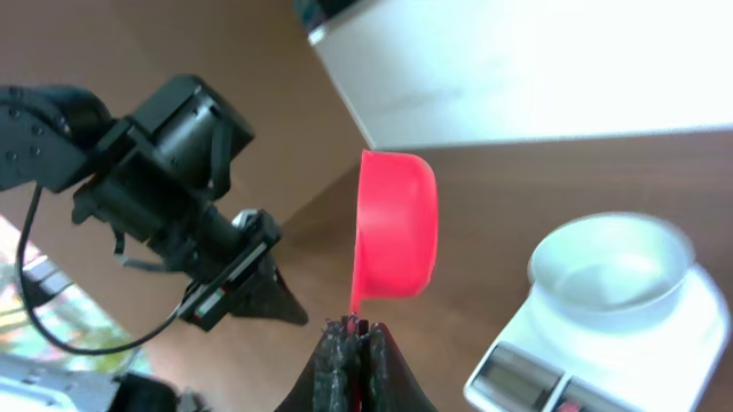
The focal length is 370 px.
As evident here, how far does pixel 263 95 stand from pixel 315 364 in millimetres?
1003

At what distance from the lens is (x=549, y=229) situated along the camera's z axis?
50.8cm

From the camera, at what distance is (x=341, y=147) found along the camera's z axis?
1126 millimetres

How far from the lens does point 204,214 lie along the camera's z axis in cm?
29.2

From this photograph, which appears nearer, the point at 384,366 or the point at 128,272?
the point at 384,366

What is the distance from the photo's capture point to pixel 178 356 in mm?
703

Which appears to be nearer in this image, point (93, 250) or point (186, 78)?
point (186, 78)

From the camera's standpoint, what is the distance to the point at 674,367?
28.3 cm

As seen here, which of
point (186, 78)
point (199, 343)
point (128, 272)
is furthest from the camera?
point (128, 272)

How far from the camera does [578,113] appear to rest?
642 millimetres

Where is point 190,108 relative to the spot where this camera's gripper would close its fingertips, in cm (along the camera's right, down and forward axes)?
(-11.9, -10.2, 16.0)

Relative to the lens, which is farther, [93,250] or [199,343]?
[93,250]

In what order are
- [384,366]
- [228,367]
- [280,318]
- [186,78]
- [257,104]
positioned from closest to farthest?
[384,366] < [186,78] < [280,318] < [228,367] < [257,104]

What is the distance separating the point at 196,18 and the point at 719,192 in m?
1.03

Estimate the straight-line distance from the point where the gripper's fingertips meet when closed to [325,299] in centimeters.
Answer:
54.9

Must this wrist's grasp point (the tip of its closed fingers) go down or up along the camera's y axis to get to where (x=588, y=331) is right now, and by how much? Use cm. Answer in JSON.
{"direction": "down", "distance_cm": 7.4}

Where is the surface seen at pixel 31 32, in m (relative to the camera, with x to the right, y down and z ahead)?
(-0.646, -0.337, 0.718)

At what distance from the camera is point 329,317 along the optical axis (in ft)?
1.90

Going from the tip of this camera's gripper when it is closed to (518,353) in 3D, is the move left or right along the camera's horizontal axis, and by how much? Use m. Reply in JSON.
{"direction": "right", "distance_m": 0.150}

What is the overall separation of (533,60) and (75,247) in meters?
0.97

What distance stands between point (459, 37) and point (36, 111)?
2.232 ft

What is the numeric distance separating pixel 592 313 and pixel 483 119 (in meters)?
0.58

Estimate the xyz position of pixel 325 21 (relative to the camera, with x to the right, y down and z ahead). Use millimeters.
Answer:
(-103, -506, 1016)

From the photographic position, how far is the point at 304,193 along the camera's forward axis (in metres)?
1.06

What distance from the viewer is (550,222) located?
519mm

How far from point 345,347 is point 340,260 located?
634 millimetres

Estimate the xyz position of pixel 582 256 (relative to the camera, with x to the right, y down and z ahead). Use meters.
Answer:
(0.223, 0.052, 0.377)
